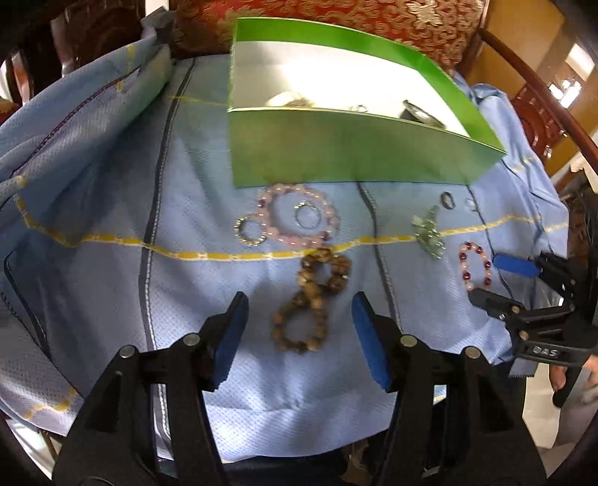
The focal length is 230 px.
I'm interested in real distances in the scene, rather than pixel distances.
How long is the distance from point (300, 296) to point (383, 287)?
6.0cm

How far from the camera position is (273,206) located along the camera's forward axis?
161mm

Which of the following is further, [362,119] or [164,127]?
[164,127]

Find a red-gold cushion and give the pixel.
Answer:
(336,18)

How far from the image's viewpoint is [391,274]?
0.157 meters

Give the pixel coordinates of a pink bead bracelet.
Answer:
(299, 221)

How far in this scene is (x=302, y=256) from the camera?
0.151 meters

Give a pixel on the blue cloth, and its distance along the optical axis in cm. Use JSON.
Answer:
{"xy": [111, 224], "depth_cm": 12.7}

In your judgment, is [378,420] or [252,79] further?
[252,79]

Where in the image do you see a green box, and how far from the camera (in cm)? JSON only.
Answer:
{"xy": [344, 149], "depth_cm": 14.3}

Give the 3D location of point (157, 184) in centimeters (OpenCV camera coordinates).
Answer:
(-10.5, -4.3, 14.5)

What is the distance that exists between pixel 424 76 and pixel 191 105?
0.329 m

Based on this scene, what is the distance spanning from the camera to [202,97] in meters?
0.184

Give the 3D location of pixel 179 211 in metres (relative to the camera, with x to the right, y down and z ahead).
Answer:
(-0.082, -0.021, 0.143)

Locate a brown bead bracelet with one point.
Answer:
(310,299)

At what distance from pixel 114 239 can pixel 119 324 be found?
2.33 inches

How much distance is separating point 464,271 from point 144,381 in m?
0.239

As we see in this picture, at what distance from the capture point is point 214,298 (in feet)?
0.424

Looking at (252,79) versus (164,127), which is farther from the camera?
(252,79)

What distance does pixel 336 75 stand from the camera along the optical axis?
0.237 metres

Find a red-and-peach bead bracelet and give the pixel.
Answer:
(475, 266)

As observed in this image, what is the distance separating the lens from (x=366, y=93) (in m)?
0.231

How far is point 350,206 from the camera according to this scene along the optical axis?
172mm
